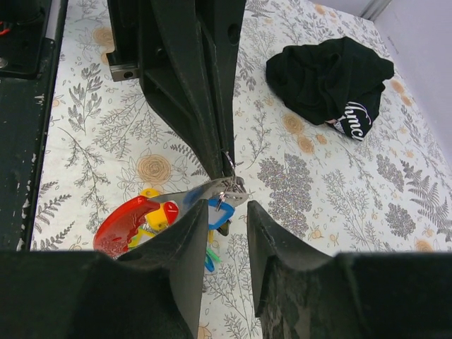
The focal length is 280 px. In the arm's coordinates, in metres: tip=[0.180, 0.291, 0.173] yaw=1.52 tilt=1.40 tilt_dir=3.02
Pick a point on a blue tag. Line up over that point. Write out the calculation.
Blue tag: pixel (219, 217)
Going straight down, the gripper lands at: (173, 264)
Offset right in the picture ≈ 0.008 m
Offset up in the picture ≈ 0.008 m
Picture right, in the arm's axes = (cos(yaw), sin(yaw)) = (cos(1.52), sin(1.52)) = (0.051, 0.999)
Picture up, in the arm's axes = (-sin(yaw), cos(yaw)) = (-0.999, 0.051)
Move = offset right × picture right + offset up × picture up = 0.008 × (0.051, 0.999) + 0.008 × (-0.999, 0.051) = (-0.008, 0.008) m
New position = tip + move = (0.180, 0.291) + (-0.008, 0.008) = (0.172, 0.299) m
Length of the move = √((-0.008)² + 0.008²) = 0.011 m
Lined up to begin with (within 0.02 m)? 0.011 < 0.02, so yes
